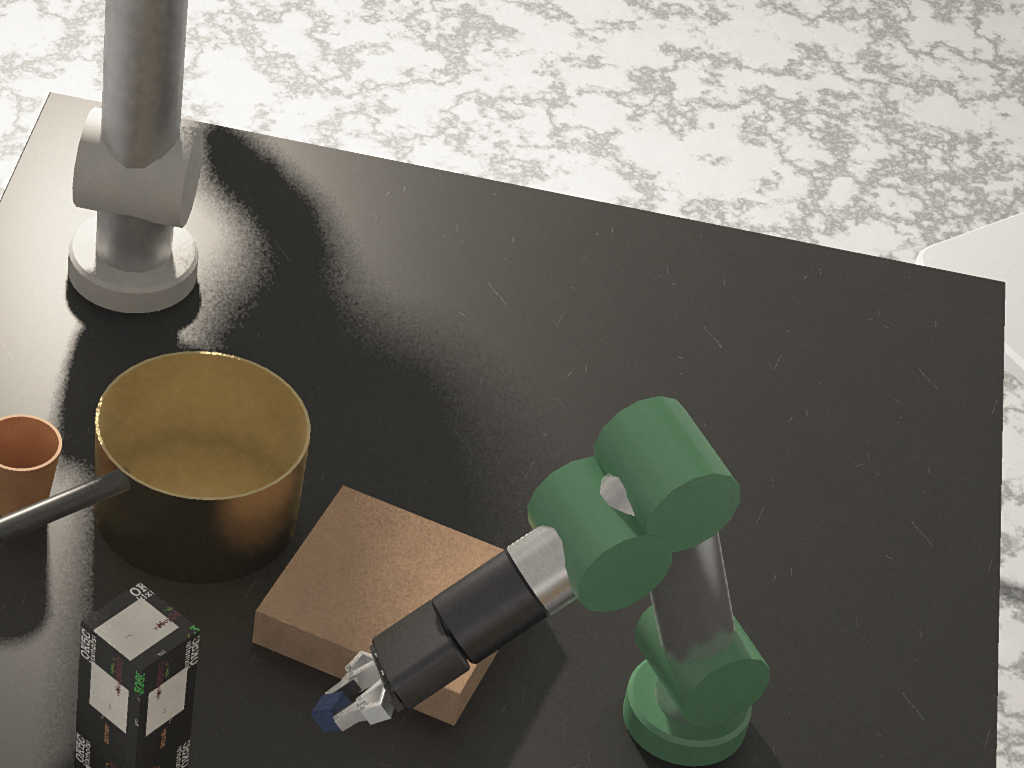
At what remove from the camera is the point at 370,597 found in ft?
8.450

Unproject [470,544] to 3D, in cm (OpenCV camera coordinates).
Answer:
(-3.9, 15.1, 264.3)

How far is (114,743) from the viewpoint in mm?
2367

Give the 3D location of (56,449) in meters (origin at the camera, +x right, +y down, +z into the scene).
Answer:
(-0.427, 0.061, 2.629)

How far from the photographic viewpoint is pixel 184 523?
100.81 inches

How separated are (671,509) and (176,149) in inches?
30.51

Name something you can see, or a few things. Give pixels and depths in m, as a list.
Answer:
- cup [26, 460]: 2.666 m

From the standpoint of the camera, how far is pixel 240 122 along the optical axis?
13.512 ft

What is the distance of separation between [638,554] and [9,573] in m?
0.650

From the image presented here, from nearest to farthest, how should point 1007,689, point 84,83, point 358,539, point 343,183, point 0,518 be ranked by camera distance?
1. point 0,518
2. point 358,539
3. point 343,183
4. point 1007,689
5. point 84,83

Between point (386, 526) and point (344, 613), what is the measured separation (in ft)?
0.397

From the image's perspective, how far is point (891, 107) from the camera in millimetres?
4370

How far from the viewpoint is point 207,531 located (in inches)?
101.15

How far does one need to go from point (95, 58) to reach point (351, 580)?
1794 mm

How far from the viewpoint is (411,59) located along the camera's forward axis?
4291 millimetres

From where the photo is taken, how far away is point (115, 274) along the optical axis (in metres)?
2.869

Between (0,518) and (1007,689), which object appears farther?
(1007,689)

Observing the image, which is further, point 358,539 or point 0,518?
point 358,539
